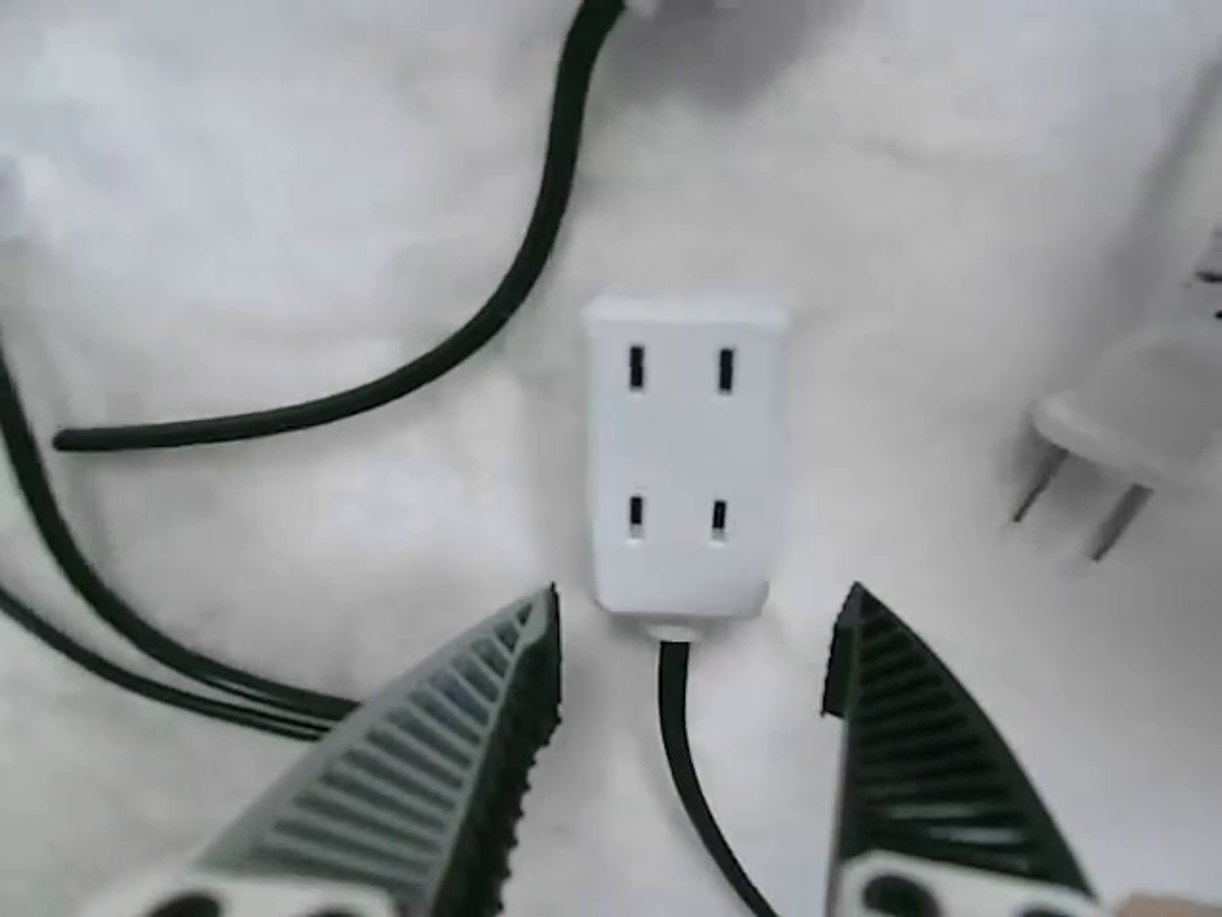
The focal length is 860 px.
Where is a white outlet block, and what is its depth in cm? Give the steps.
Position in the image: (684, 449)
Edge pixels: (587, 469), (784, 465)
Size in the image = sqrt((784 - 587)**2 + (469 - 465)**2) = 197 px
Actual size ~ 2.8 cm
Depth = focal length * actual size / size in the image = 860 * 2.8 / 197 = 12.2 cm
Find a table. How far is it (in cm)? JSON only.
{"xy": [230, 211], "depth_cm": 13.8}
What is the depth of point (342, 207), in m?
0.136
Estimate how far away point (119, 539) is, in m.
0.158
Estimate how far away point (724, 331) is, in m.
0.116
